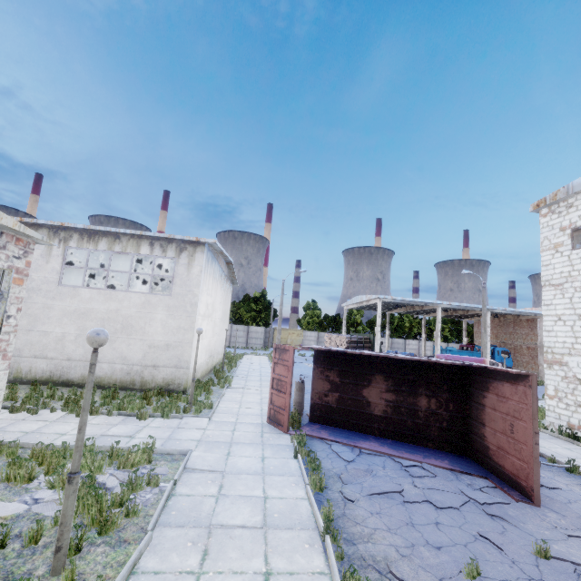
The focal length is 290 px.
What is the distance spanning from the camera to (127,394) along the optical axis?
1295cm

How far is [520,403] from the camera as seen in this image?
753 cm

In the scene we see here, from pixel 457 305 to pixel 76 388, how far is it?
34.7m

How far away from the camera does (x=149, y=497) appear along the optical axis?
605 centimetres

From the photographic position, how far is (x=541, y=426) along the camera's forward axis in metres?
14.0

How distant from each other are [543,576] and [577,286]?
42.4ft

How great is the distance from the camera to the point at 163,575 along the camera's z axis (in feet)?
14.0

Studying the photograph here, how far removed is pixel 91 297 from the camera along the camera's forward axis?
14.8m

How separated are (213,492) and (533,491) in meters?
7.53

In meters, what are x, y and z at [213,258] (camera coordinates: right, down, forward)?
(-4.94, -2.07, 18.70)

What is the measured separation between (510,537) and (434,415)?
14.1 feet

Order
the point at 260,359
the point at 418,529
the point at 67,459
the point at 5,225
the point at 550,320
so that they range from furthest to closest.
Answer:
the point at 260,359, the point at 550,320, the point at 67,459, the point at 418,529, the point at 5,225

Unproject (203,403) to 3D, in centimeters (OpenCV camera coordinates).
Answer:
(-373, 487, 1251)

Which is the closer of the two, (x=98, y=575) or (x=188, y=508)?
(x=98, y=575)

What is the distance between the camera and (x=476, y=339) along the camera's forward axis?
45.3 meters

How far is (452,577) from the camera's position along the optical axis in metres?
4.66

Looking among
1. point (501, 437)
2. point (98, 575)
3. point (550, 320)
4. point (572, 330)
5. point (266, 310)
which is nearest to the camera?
point (98, 575)

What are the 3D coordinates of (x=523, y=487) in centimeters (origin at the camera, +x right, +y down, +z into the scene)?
(580, 491, 723)

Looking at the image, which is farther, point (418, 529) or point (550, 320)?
point (550, 320)

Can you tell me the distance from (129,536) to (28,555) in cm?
135

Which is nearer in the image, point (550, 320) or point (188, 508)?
point (188, 508)

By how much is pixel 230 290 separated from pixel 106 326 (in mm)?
15578

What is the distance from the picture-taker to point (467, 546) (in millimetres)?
5430
